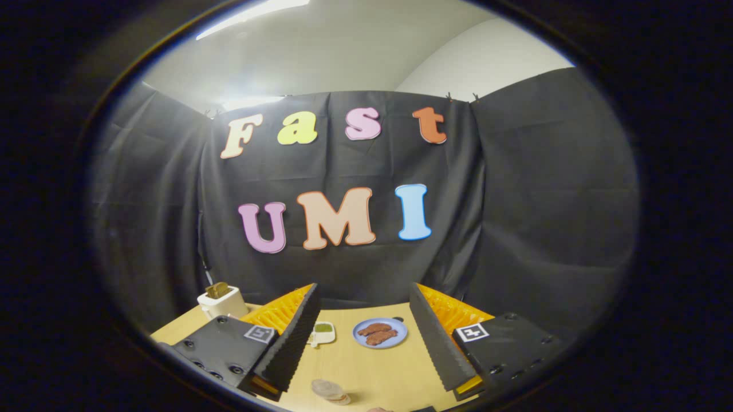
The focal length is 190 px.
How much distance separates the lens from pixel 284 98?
884 mm

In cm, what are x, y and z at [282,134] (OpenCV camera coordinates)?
(-50.3, -51.2, 88.6)

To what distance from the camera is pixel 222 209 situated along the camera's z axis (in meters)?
0.85

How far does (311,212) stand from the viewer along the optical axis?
88.9 cm

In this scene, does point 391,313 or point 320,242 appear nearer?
point 391,313

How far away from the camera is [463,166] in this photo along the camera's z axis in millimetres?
917

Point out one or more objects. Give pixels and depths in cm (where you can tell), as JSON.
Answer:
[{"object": "wooden table", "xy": [372, 366]}, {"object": "white toaster", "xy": [220, 303]}, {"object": "small white dish", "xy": [324, 333], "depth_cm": 55.2}, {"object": "round blue plate", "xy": [401, 332], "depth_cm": 54.8}]

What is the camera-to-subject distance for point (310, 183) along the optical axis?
35.35 inches

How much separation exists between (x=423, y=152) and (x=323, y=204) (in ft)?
2.02

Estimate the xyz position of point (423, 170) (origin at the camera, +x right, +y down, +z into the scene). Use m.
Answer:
(0.277, -0.261, 0.944)

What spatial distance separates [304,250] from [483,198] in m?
1.02

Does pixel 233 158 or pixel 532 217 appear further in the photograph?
pixel 233 158

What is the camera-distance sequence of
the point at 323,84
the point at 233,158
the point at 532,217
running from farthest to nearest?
the point at 323,84, the point at 233,158, the point at 532,217

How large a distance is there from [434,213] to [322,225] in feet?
1.86

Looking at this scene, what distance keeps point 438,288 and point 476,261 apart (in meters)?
0.27

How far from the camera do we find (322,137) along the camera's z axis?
0.90 metres

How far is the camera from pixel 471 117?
937mm

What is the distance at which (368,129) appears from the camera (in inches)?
36.73
